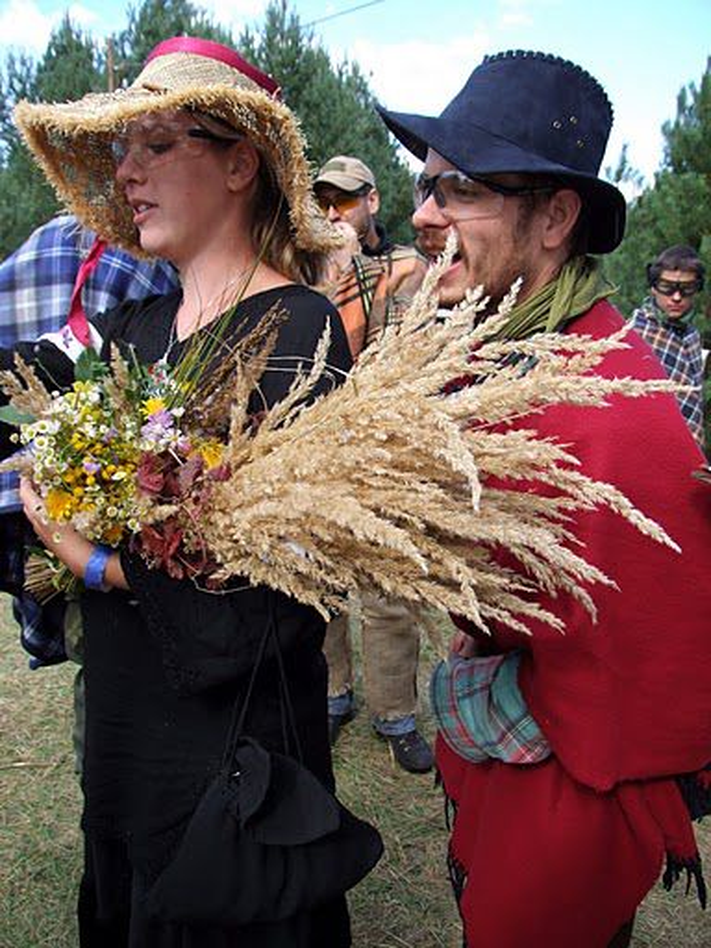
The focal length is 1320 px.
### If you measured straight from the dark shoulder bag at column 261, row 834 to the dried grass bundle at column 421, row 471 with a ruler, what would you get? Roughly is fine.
about 0.5 m

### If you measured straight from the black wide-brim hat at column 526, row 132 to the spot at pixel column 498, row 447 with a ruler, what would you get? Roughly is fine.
about 0.5 m

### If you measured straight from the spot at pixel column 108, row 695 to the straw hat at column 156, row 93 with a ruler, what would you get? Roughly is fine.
about 0.8 m

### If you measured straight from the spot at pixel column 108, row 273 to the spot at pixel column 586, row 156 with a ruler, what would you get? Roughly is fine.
about 0.8 m

